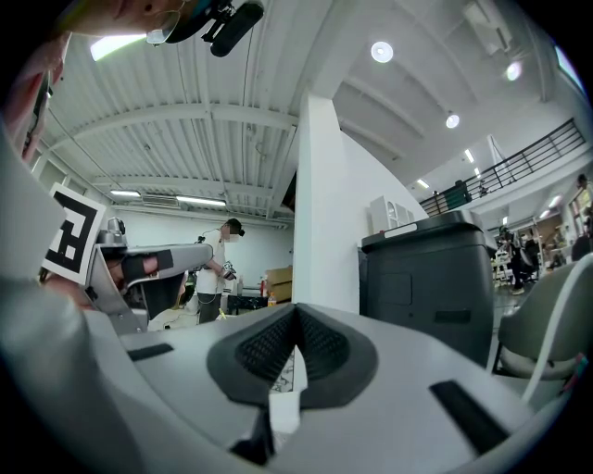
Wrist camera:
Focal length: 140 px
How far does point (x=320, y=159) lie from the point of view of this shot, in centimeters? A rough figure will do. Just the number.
67

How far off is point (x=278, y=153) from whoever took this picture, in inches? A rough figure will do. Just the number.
78

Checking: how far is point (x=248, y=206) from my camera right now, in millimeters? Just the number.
3578

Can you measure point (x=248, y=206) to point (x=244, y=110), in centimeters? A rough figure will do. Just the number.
256

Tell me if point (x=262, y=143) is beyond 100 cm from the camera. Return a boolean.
true

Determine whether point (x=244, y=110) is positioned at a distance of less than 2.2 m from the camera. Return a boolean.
true

